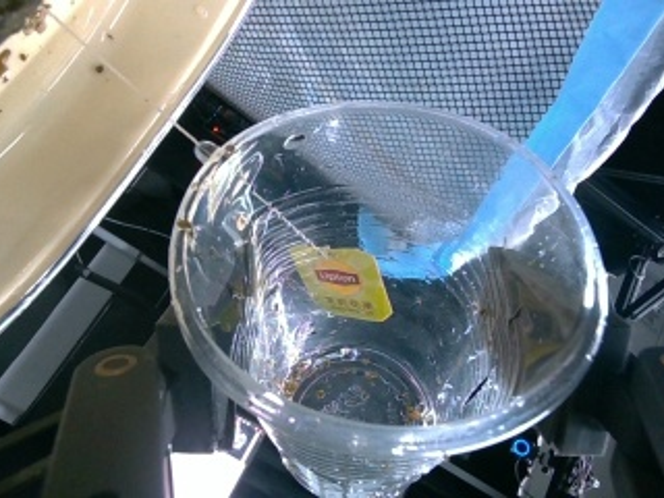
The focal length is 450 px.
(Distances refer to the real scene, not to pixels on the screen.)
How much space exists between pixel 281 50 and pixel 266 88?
0.03 meters

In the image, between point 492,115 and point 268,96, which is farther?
point 268,96

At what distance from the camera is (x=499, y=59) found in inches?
7.82

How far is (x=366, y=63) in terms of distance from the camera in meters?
0.22

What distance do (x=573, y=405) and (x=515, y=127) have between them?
0.16m

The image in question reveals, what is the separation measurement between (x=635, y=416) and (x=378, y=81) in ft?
0.63

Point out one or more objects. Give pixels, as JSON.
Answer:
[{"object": "yellow tea tag", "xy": [343, 281]}, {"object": "cup", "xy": [380, 301]}]

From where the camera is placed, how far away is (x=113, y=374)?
0.07 meters

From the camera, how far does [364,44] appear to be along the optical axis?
0.22 m

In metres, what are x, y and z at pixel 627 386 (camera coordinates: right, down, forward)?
(0.046, 0.021, 0.069)

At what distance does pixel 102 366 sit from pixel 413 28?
19.5 centimetres

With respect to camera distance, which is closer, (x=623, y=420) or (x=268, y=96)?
(x=623, y=420)

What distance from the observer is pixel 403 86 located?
0.719 feet

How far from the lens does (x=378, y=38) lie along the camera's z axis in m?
0.21

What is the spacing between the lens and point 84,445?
5.4 cm

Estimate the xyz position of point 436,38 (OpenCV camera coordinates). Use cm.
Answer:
(4.7, -9.5, 20.3)

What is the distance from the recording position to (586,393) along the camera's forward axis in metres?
0.07

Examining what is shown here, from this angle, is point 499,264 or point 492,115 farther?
point 492,115
